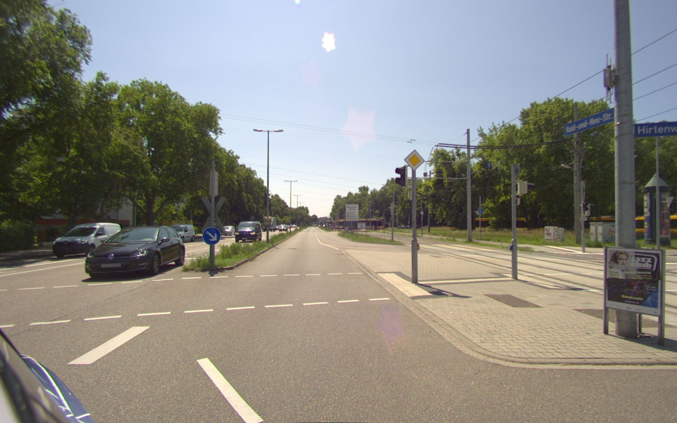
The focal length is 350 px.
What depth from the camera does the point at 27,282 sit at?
9217 mm

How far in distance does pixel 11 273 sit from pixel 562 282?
56.4 feet

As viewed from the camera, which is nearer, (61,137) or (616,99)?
(616,99)

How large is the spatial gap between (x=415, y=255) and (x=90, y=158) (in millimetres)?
27076

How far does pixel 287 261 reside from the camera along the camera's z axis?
49.2ft

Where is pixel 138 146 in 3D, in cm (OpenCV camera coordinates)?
(-1852, -587, 3334)

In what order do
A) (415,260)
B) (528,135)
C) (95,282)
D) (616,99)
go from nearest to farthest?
(616,99) < (95,282) < (415,260) < (528,135)

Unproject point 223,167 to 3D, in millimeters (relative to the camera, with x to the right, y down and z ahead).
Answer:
(-14790, -5591, 47185)

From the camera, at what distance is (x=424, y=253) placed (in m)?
20.5

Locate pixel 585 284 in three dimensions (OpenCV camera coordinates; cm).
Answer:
(723, 207, 1011)

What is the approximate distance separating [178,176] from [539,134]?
50.4 m

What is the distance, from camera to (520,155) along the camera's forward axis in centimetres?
4991

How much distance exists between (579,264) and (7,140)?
1259 inches

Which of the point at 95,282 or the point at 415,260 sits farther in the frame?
the point at 415,260

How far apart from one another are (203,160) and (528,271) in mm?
40229

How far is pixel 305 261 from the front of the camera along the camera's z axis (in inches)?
598

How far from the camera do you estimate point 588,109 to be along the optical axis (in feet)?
19.0

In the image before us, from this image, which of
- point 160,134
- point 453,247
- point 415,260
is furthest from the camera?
point 160,134

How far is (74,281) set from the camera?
913 cm

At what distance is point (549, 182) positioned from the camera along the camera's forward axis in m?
47.0

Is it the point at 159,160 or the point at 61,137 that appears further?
the point at 159,160

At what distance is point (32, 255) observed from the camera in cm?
1902

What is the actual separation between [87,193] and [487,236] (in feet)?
133
